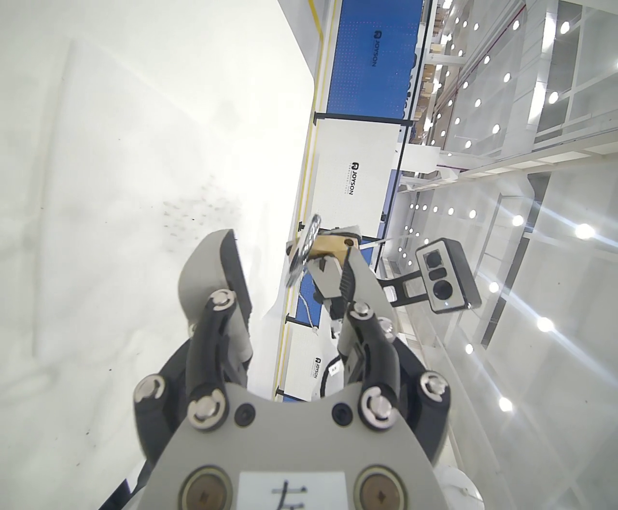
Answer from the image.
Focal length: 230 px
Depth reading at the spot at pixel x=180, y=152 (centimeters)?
21.4 cm
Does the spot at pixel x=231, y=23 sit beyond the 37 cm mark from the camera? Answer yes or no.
no
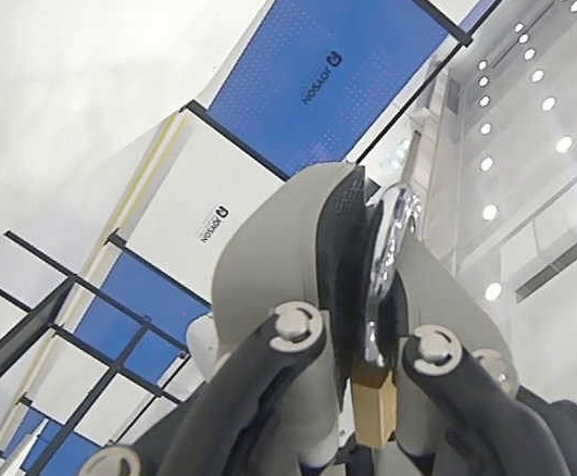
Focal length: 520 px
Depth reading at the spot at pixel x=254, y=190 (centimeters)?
398.7 cm
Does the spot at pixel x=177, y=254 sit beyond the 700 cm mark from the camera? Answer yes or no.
no
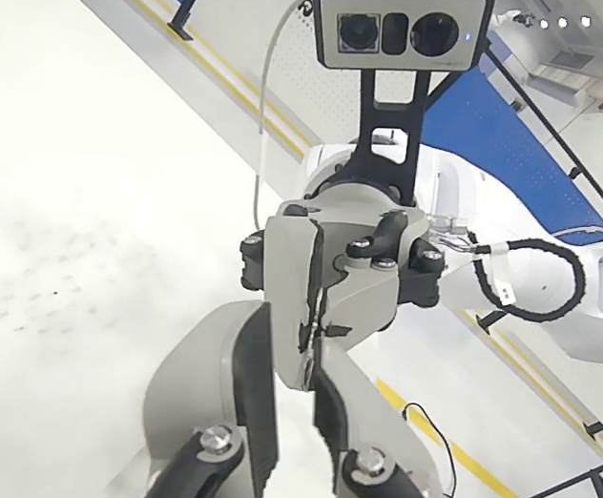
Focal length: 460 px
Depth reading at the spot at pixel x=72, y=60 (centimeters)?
49.4 cm
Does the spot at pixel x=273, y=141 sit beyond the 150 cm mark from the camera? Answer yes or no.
yes
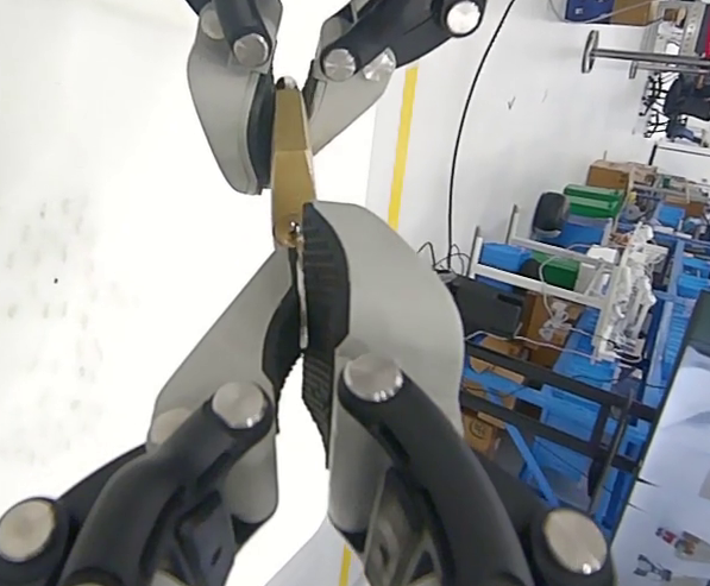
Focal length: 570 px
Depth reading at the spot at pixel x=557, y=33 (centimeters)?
335.6 cm
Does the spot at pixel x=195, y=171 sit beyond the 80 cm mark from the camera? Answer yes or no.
no
